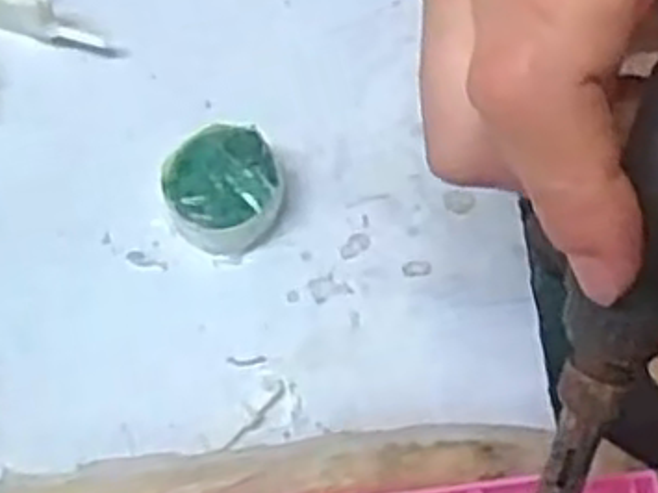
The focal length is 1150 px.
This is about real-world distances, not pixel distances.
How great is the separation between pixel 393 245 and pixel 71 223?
0.301ft

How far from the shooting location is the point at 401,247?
0.326 metres

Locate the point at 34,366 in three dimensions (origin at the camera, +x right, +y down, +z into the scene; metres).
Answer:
(-0.079, 0.032, 0.310)

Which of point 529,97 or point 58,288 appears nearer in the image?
point 529,97

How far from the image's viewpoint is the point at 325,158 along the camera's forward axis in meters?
0.337

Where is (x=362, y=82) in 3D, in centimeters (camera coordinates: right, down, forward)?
(1.0, -5.0, 34.8)

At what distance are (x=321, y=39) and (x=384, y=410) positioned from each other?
4.68 inches

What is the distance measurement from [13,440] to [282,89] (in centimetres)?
12.7

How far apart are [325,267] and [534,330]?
6.0 centimetres

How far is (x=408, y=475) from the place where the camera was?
0.259 metres

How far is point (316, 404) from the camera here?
1.009 feet

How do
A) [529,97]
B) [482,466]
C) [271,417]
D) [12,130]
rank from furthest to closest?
[12,130]
[271,417]
[482,466]
[529,97]

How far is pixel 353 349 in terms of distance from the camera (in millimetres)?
314

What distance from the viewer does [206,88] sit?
34.5cm

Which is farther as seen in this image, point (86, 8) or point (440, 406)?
point (86, 8)

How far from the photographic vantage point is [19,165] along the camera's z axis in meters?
0.334

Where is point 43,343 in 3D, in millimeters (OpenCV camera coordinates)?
(-77, 26, 313)

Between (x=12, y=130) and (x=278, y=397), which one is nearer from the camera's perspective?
(x=278, y=397)

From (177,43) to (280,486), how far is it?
0.154 m

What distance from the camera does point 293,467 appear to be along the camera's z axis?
0.257 meters

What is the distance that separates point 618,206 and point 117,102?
19.0 centimetres

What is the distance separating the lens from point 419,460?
260 millimetres

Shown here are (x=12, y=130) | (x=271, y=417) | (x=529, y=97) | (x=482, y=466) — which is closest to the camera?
(x=529, y=97)
